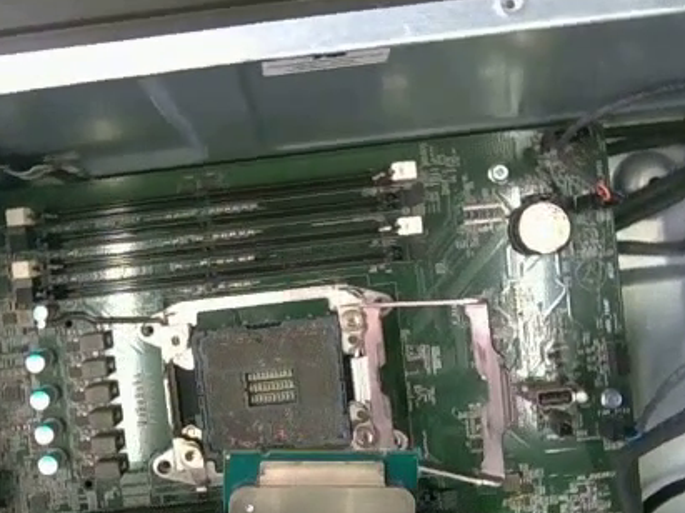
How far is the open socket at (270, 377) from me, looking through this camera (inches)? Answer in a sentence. From the viewpoint of this photo, the open socket at (270, 377) is 10.3 inches away.
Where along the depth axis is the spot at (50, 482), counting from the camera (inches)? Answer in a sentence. From the lens, the spot at (50, 482) is about 10.2 inches away.
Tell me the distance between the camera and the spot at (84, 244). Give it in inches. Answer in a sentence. The depth at the spot at (84, 244) is 10.2 inches.
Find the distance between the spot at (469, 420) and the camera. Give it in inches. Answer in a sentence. The distance between the lens and the spot at (469, 420) is 10.6 inches.
